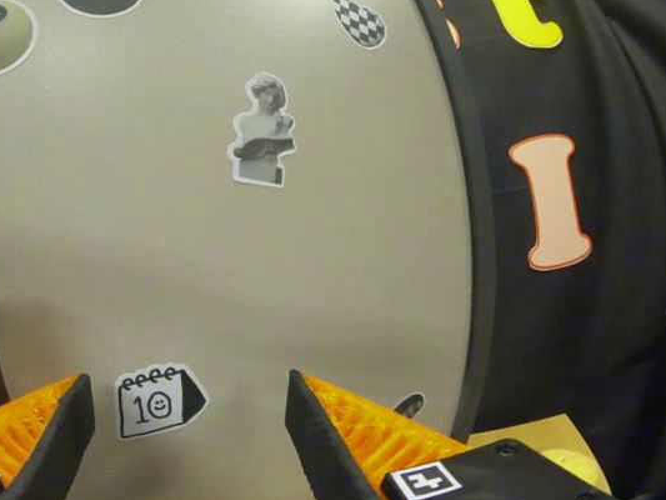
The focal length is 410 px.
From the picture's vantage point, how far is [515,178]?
72.1cm

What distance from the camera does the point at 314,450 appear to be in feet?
0.382

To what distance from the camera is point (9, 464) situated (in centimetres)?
6.4

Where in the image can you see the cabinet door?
[185,256]

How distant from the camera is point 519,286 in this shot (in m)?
0.732

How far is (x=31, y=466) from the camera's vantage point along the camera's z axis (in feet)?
0.212

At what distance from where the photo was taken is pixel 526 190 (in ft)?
2.363

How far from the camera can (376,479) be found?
88 mm

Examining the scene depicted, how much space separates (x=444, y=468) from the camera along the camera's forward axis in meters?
0.085
